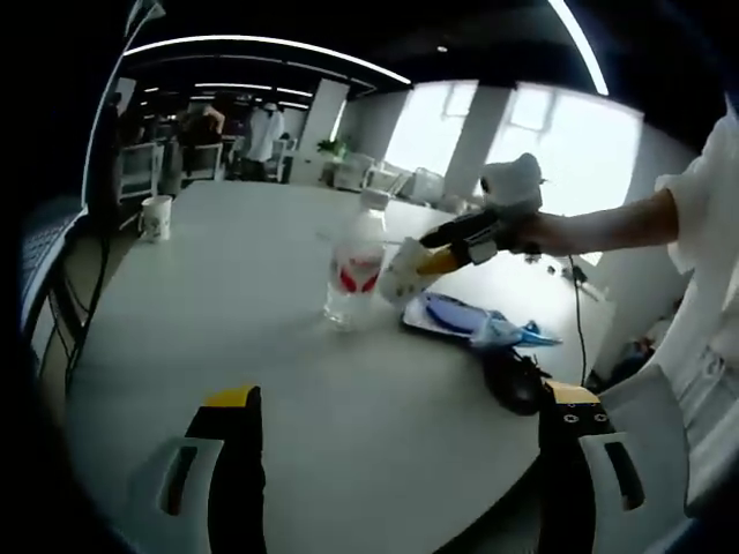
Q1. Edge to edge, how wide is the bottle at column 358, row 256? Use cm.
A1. Approximately 5.6 cm.

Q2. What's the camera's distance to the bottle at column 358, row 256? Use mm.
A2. Approximately 256 mm.

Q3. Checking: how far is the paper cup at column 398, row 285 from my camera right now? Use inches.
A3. Approximately 12.4 in.

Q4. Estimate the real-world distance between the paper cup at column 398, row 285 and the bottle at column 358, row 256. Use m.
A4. Approximately 0.079 m.

